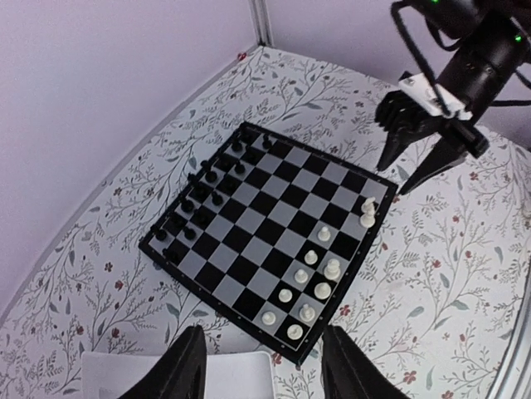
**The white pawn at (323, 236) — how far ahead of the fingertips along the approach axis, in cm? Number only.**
23.3

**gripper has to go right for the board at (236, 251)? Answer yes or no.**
No

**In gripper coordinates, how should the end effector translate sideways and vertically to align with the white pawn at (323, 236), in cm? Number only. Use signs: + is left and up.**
[-7.6, -11.0]

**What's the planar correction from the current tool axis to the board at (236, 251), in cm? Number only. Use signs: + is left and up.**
[3.6, -13.7]

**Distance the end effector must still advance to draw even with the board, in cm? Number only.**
23.8

